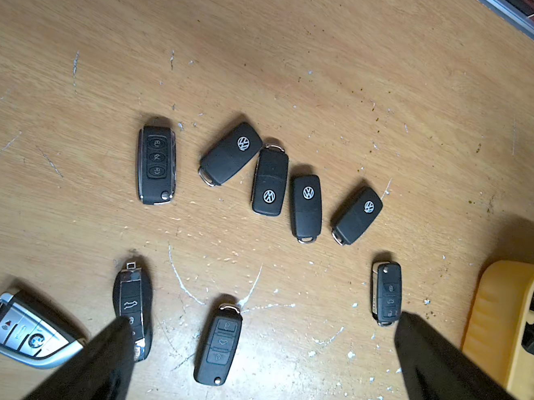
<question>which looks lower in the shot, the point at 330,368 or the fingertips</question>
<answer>In the shot, the point at 330,368 appears lower than the fingertips.</answer>
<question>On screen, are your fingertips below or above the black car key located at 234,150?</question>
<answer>The fingertips appear below the black car key located at 234,150 in the frame.</answer>
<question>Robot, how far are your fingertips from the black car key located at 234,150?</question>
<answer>Looks like 19.1 cm.</answer>
